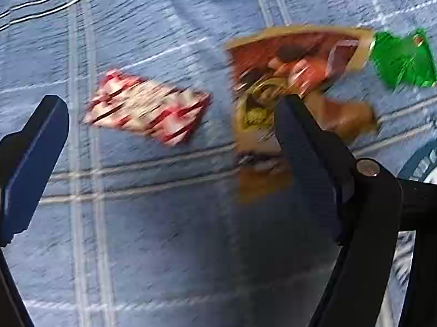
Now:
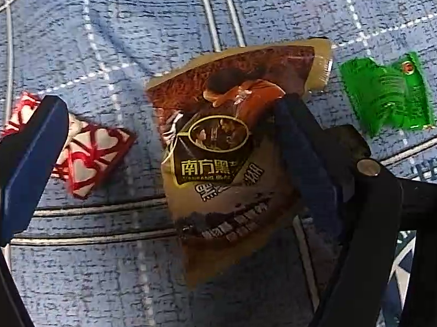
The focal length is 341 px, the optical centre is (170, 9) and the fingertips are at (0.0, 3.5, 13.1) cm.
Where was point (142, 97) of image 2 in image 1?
[217, 64]
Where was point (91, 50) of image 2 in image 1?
[170, 30]
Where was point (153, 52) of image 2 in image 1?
[222, 30]
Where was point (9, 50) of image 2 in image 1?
[87, 34]
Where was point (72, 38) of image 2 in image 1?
[153, 21]
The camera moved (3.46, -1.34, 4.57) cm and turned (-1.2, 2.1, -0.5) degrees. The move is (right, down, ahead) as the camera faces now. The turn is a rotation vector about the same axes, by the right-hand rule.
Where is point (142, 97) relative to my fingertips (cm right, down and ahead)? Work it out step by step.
Match in image 1: (217, 64)
Lens distortion: small
With the camera's turn undone = (217, 64) rotated by (1.2, -2.1, 0.5) degrees = (204, 57)
Shift in x = 204 - 142 = 62 px
Pixels from centre = 204 - 170 = 34 px
Depth = (focal length * move right - pixels from centre * move ahead) / shift = (341 * 3.46 - 34 * 4.57) / 62 = (1179.86 - 155.38) / 62 = 1024.48 / 62 = 16.5 cm
Right of the camera = (x - centre x) * depth / focal length = (142 - 170) * 16.5 / 341 = -1.4 cm
Down from the camera = (y - centre y) * depth / focal length = (97 - 9) * 16.5 / 341 = 4.3 cm
Offset = (right, down, depth) - fingertips = (-1.4, 4.3, 16.5) - (0.0, 3.5, 13.1) = (-1.4, 0.8, 3.4) cm
Between the fingers? no
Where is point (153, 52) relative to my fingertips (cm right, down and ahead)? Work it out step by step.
Match in image 1: (222, 30)
Lens distortion: small
With the camera's turn undone = (222, 30) rotated by (1.2, -2.1, 0.5) degrees = (209, 23)
Shift in x = 209 - 153 = 56 px
Pixels from centre = 209 - 170 = 39 px
Depth = (focal length * move right - pixels from centre * move ahead) / shift = (341 * 3.46 - 39 * 4.57) / 56 = (1179.86 - 178.23) / 56 = 1001.63 / 56 = 17.9 cm
Right of the camera = (x - centre x) * depth / focal length = (153 - 170) * 17.9 / 341 = -0.9 cm
Down from the camera = (y - centre y) * depth / focal length = (52 - 9) * 17.9 / 341 = 2.3 cm
Offset = (right, down, depth) - fingertips = (-0.9, 2.3, 17.9) - (0.0, 3.5, 13.1) = (-0.9, -1.2, 4.8) cm
Between the fingers? no
